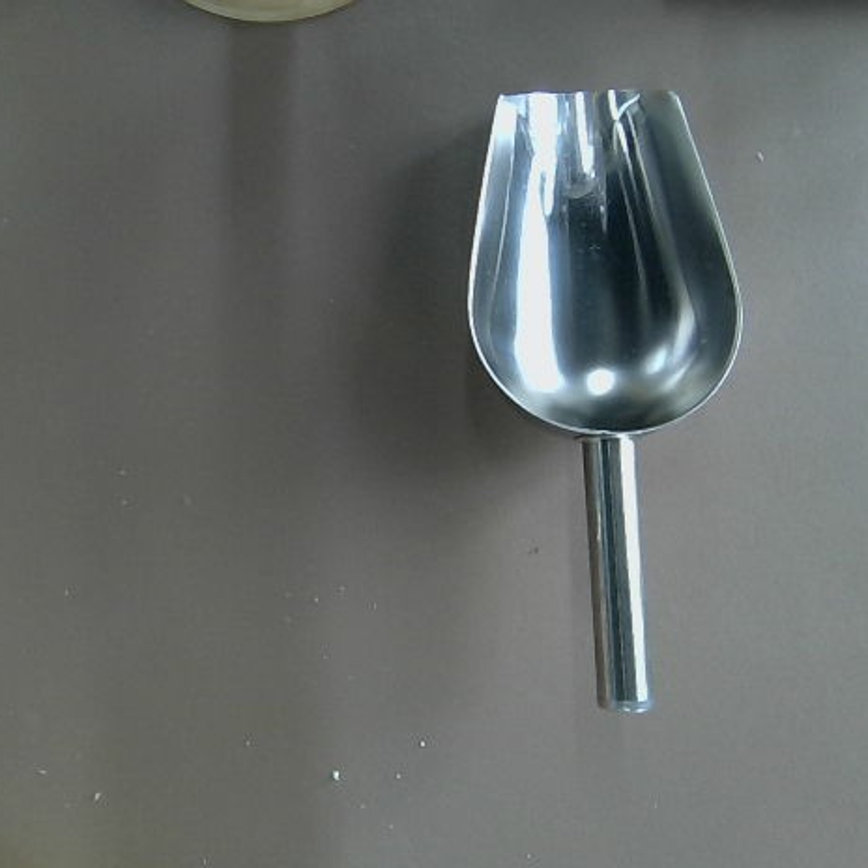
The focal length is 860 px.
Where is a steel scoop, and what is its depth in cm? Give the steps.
Pixel: (601, 281)
Edge pixels: (605, 90), (605, 708)
Size in pixels = 708 − 90 = 618 px
Physical size ≈ 23.2 cm
Distance from the camera = focal length × physical size / size in pixels = 860 × 23.2 / 618 = 32.3 cm
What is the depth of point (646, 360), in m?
0.324
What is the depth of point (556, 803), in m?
0.346
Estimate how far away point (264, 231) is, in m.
0.355
